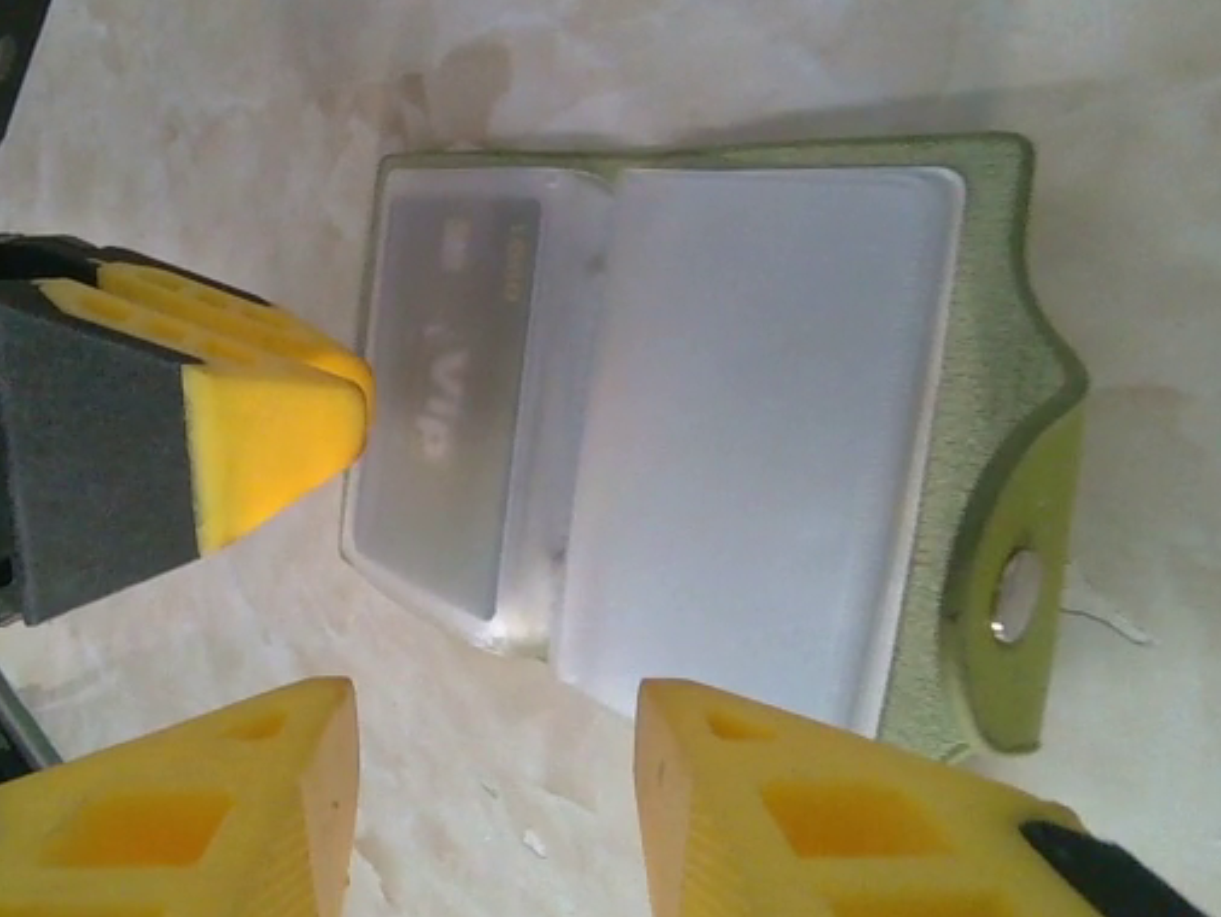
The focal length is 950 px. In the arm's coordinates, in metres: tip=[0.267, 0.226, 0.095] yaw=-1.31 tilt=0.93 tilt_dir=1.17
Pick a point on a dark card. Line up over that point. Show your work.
Dark card: pixel (447, 384)
Going straight down, the gripper lands at: (832, 624)
Error right in the image ≈ -0.089 m
Error up in the image ≈ 0.039 m
Image right, in the arm's axes = (cos(yaw), sin(yaw)) = (cos(-1.31), sin(-1.31)) = (0.258, -0.966)
Image up, in the arm's axes = (-sin(yaw), cos(yaw)) = (0.966, 0.258)
Move = error right × image right + error up × image up = -0.089 × (0.258, -0.966) + 0.039 × (0.966, 0.258) = (0.015, 0.096) m
Goal = tip + move = (0.267, 0.226) + (0.015, 0.096) = (0.282, 0.322) m
Length of the move = √(0.015² + 0.096²) = 0.097 m
Lined up to begin with (within 0.02 m)? 0.097 ≥ 0.02, so no
